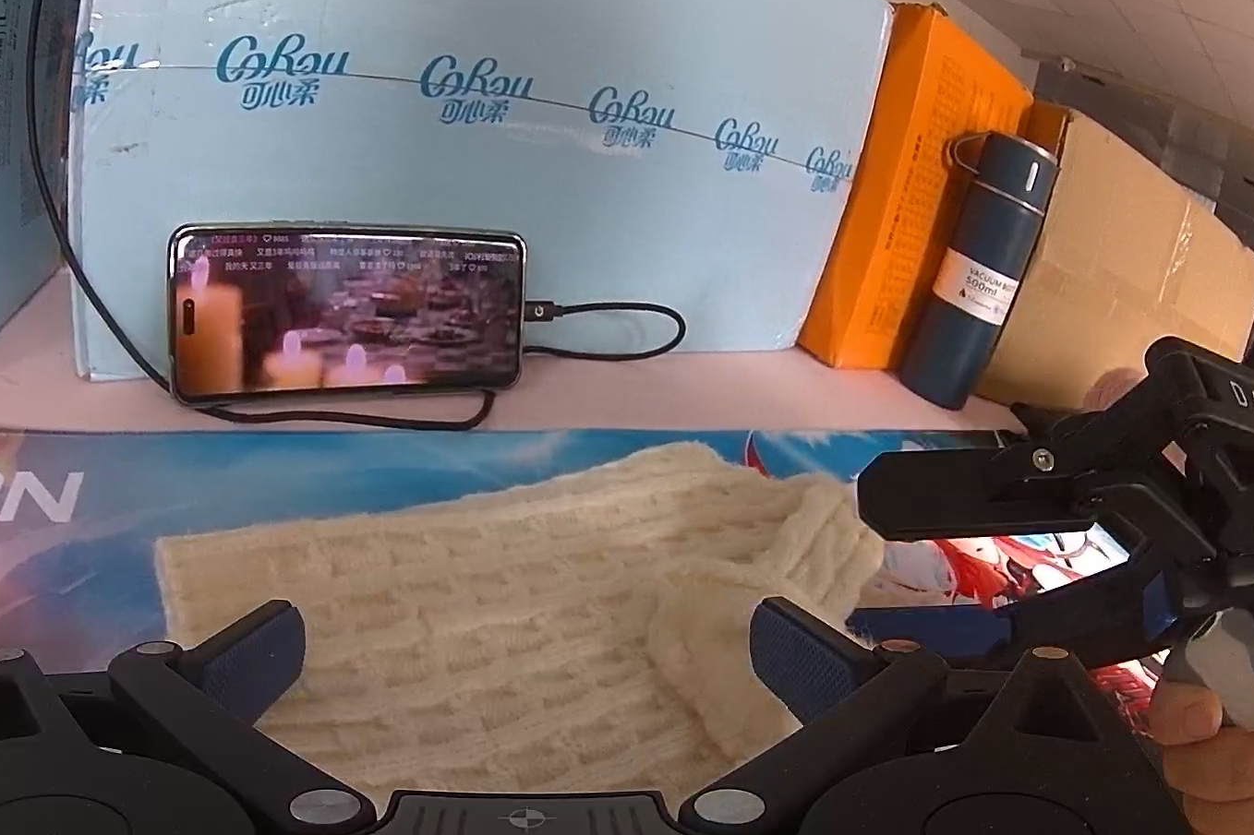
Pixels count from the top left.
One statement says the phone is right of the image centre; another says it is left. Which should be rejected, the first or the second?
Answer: The first.
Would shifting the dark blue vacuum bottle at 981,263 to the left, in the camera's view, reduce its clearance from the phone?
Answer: Yes.
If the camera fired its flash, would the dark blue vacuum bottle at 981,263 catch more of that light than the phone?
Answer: No.
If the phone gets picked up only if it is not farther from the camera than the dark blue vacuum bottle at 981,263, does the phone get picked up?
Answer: Yes.
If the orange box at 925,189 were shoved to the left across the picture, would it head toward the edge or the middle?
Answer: The middle.
